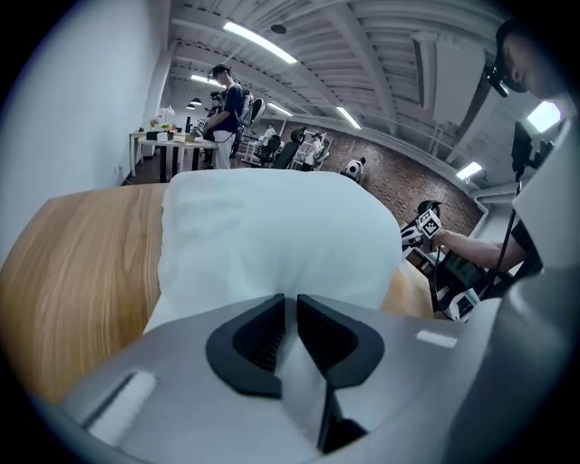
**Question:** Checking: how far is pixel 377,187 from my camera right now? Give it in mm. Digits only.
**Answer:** 3931

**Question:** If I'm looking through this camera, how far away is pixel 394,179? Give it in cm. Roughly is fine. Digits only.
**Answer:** 352

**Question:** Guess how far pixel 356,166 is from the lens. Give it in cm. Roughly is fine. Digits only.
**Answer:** 348

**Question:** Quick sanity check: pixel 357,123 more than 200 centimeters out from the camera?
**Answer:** yes

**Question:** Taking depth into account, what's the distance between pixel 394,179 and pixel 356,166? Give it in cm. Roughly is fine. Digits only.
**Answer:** 140

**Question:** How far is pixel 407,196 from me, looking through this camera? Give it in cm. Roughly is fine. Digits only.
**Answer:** 334

